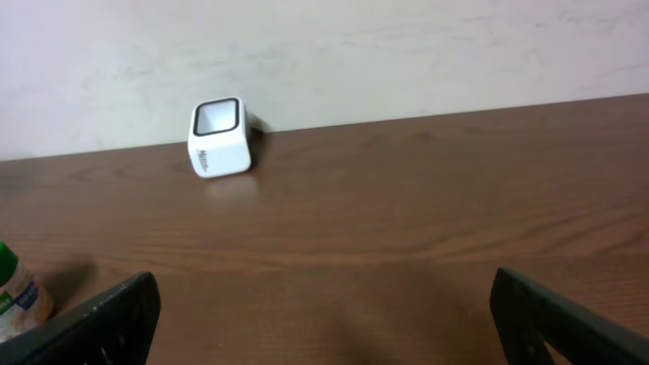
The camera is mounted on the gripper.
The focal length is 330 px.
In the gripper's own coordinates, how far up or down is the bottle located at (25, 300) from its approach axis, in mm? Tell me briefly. Move the gripper 158 mm down.
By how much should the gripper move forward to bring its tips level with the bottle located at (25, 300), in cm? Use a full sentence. Along the tool axis, the bottle located at (25, 300) sits beyond the tool tip by 16 cm.
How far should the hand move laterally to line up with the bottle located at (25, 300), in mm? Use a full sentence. For the fingers to line up with the bottle located at (25, 300), the hand should shift 279 mm left.
